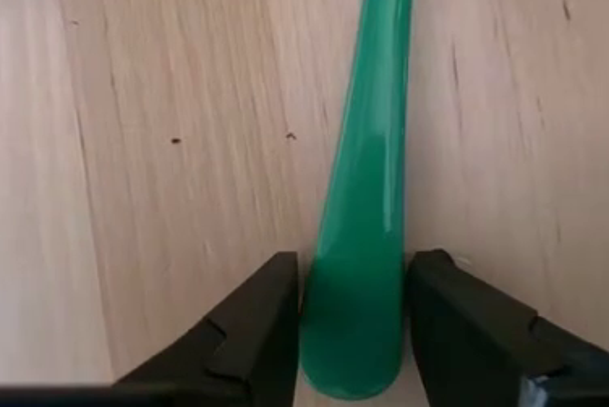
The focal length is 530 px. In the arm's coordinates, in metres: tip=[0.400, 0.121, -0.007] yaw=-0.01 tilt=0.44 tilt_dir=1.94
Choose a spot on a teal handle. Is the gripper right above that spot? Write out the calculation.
Teal handle: at (353, 295)
Spot straight below the gripper: (353, 279)
Error right in the picture ~ 0.001 m
Error up in the picture ~ -0.002 m
Picture right, in the arm's axes = (cos(yaw), sin(yaw)) = (cos(-0.01), sin(-0.01)) = (1.000, -0.010)
Picture up, in the arm's axes = (-sin(yaw), cos(yaw)) = (0.010, 1.000)
Move = error right * picture right + error up * picture up = 0.001 * (1.000, -0.010) + (-0.002) * (0.010, 1.000) = (0.001, -0.002) m
Goal = tip + move = (0.400, 0.121) + (0.001, -0.002) = (0.401, 0.119) m
Length of the move = sqrt(0.001**2 + (-0.002)**2) = 0.002 m
Lined up (within 0.02 m)? 0.002 < 0.02, so yes
